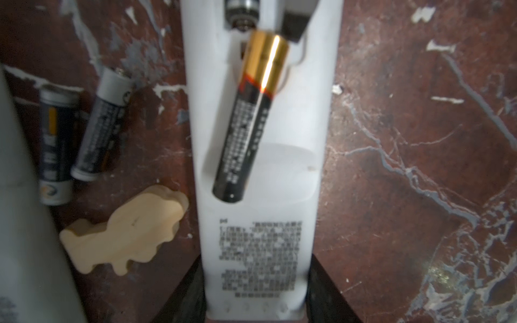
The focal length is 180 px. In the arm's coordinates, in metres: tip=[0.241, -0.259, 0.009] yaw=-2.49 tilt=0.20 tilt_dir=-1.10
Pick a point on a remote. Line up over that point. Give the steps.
Remote: pixel (259, 237)
Where the gripper would land: (255, 265)
Offset right in the picture: about 0.001 m
Offset up in the picture: about 0.028 m
Picture right, in the arm's axes = (cos(yaw), sin(yaw)) = (cos(-2.49), sin(-2.49)) = (-0.795, -0.606)
Picture up, in the arm's axes = (-sin(yaw), cos(yaw)) = (0.606, -0.795)
Move = offset right * picture right + offset up * picture up = 0.001 * (-0.795, -0.606) + 0.028 * (0.606, -0.795) = (0.016, -0.023) m
Goal = tip + move = (0.241, -0.259) + (0.016, -0.023) = (0.257, -0.282) m
Length of the move = sqrt(0.016^2 + (-0.023)^2) = 0.028 m
Already lined up (within 0.02 m)? 0.028 >= 0.02, so no
